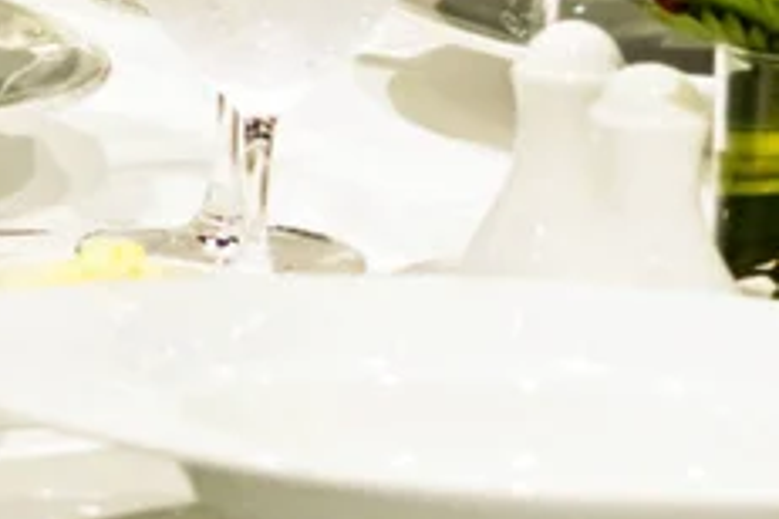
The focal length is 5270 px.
> Length of the white salt shaker near [551, 163] (m)? Format: JSON
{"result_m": 0.06}
